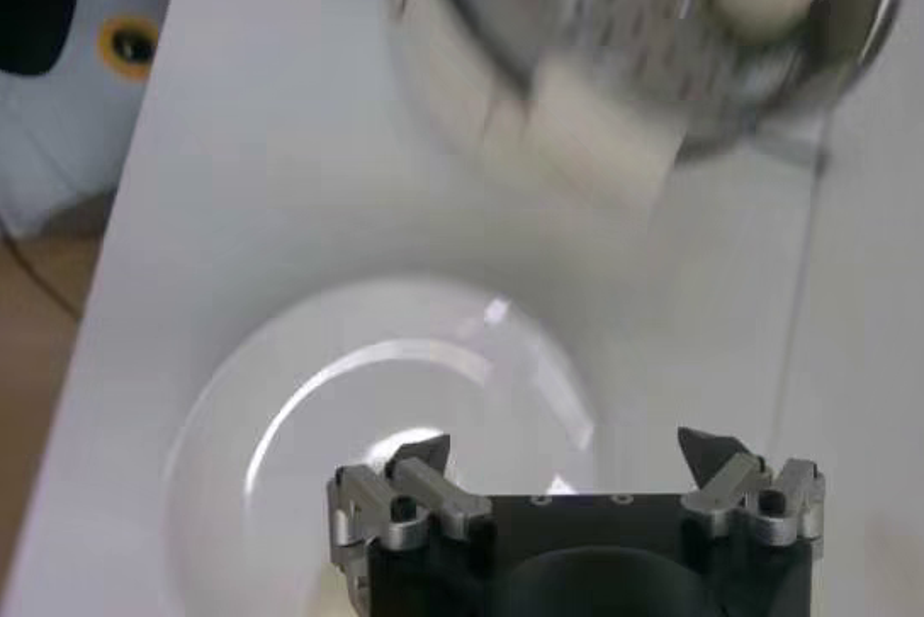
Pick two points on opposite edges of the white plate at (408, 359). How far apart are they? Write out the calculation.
Physical size: about 29.7 cm
Edges: (167, 526), (554, 344)
Size in the image = sqrt((554 - 167)^2 + (526 - 344)^2) = 428 px
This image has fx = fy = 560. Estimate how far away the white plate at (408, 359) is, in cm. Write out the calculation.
Depth = focal length * physical size / size in the image = 560 * 29.7 / 428 = 38.9 cm
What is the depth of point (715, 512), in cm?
15.2
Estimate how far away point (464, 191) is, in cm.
44.6
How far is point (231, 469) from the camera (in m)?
0.38
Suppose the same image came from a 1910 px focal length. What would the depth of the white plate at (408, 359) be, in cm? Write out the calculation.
Depth = focal length * physical size / size in the image = 1910 * 29.7 / 428 = 132.5 cm
